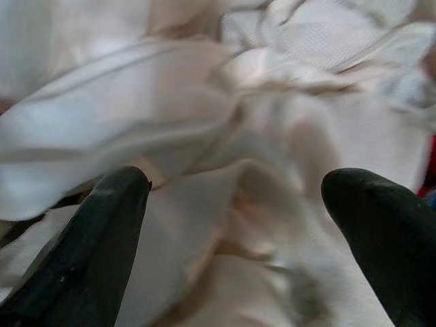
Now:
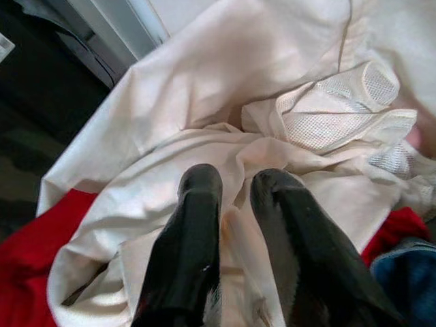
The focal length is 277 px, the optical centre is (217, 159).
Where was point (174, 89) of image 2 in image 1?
out of view
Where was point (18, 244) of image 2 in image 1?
out of view
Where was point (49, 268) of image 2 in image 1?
out of view
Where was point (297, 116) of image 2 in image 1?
[297, 27]
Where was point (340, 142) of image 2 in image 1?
[350, 62]
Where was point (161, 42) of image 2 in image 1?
out of view
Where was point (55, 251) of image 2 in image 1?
out of view
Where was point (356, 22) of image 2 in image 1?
out of view
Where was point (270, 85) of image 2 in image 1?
out of view
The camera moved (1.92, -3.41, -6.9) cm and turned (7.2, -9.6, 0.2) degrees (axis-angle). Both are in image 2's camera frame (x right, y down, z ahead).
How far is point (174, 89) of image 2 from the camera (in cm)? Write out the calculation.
Same point in image 1: out of view, so can't triangulate
Depth by eye ≈ 23.0 cm
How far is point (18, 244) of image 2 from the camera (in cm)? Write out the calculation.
Same point in image 1: out of view, so can't triangulate
Depth by eye ≈ 18.1 cm
